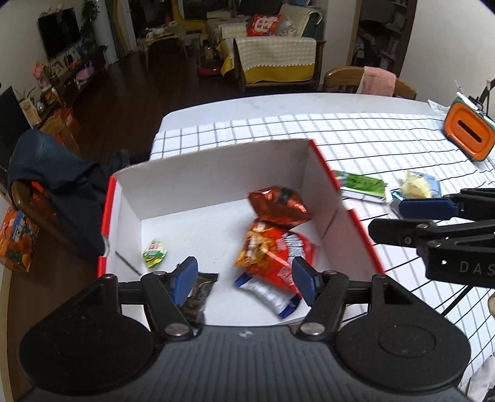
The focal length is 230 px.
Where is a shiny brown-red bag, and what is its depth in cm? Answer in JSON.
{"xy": [278, 207], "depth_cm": 28.4}
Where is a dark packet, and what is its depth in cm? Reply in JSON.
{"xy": [197, 294], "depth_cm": 26.2}
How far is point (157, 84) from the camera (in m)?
2.277
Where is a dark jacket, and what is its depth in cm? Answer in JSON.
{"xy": [52, 167], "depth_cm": 52.2}
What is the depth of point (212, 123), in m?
0.509
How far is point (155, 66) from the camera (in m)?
2.679
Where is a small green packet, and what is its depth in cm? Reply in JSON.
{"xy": [154, 252], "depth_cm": 30.3}
